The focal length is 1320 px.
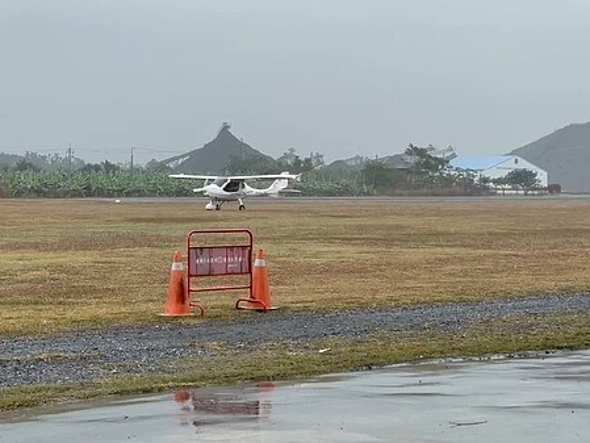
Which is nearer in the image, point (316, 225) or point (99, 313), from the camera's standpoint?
point (99, 313)

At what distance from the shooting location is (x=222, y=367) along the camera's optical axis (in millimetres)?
13010

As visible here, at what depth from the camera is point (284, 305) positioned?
19.6m

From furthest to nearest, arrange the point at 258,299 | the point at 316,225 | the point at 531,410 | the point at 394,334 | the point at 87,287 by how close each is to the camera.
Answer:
the point at 316,225, the point at 87,287, the point at 258,299, the point at 394,334, the point at 531,410

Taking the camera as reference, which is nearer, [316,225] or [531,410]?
[531,410]

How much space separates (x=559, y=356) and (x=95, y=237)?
28985 mm

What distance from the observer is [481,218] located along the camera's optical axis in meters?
60.6

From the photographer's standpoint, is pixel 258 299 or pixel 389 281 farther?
pixel 389 281

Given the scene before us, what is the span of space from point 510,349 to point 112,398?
5.10m

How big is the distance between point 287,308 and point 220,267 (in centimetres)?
118

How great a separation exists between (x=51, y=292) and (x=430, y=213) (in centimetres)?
4703

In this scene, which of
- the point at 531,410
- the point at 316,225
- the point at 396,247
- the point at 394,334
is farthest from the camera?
the point at 316,225

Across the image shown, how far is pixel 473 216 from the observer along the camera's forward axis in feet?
211

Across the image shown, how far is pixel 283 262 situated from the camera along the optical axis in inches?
1190

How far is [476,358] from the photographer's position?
13611 millimetres

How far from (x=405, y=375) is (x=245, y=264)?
7.19m

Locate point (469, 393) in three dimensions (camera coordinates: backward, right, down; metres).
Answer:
(-11.06, 1.47, 1.45)

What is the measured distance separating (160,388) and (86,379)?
1035mm

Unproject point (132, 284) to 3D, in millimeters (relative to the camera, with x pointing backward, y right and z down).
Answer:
(-23964, -2965, 1148)

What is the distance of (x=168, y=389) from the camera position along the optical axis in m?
11.4

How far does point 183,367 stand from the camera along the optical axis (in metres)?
13.0

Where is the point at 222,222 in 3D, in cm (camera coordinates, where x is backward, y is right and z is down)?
(-5292, -290, 5)

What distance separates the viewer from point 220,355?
14081 millimetres
